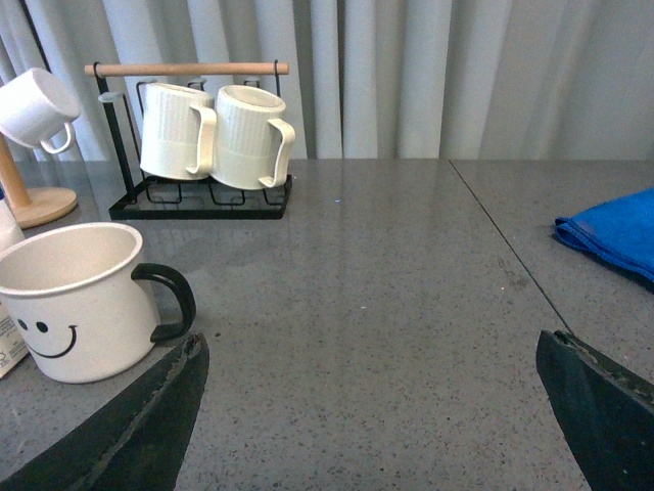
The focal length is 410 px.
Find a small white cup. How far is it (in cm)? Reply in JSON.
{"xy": [180, 117], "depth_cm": 44.9}
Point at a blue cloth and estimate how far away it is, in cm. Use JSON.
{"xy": [614, 229], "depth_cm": 42.8}
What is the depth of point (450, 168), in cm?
69.1
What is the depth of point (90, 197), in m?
0.598
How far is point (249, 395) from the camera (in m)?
0.280
